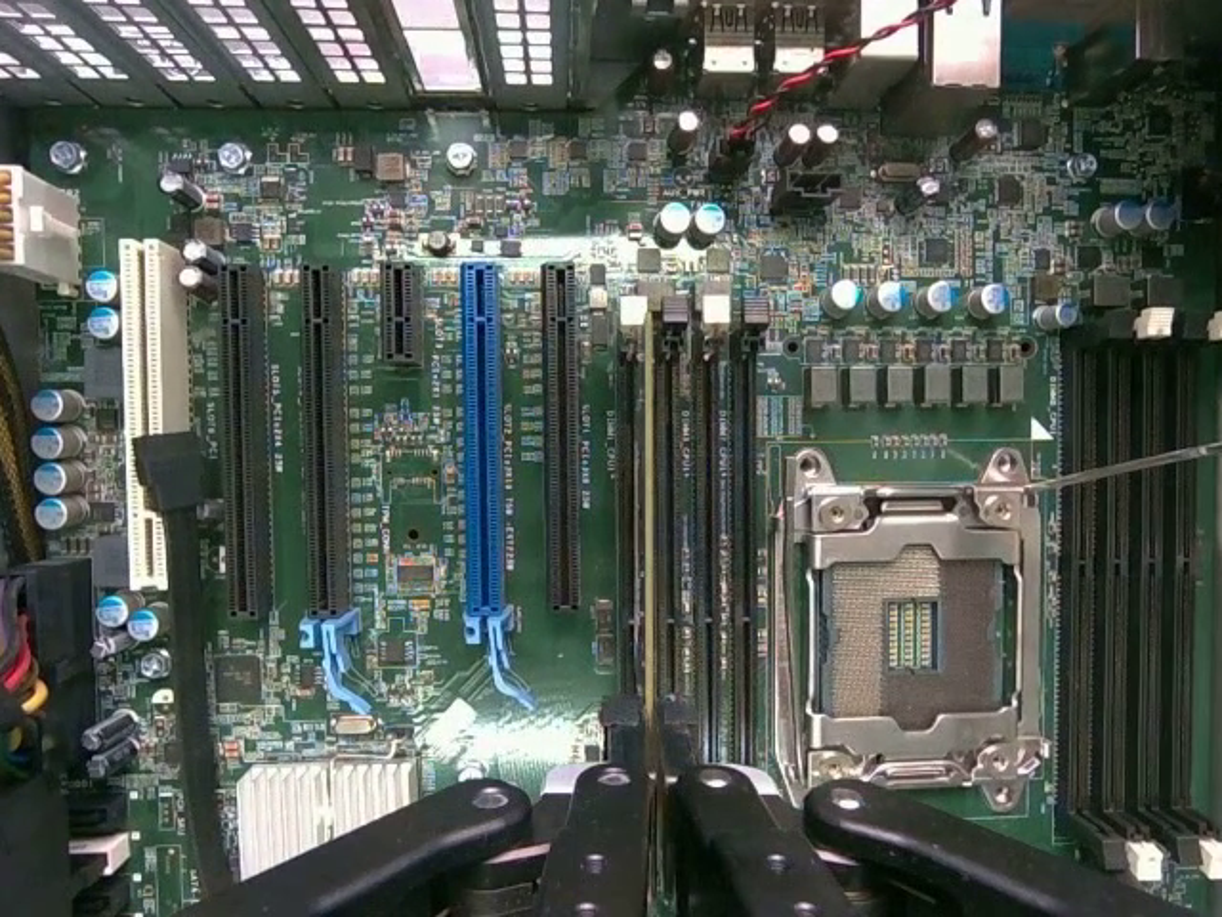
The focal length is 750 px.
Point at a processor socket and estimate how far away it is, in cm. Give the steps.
Position in the image: (913, 621)
Endpoints: (913, 486), (913, 786)
Size in the image = 786 - 486 = 300 px
True size ≈ 8.2 cm
Distance = focal length × true size / size in the image = 750 × 8.2 / 300 = 20.5 cm
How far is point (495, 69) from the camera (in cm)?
17.8
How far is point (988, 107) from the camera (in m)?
0.205
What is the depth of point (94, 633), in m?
0.192
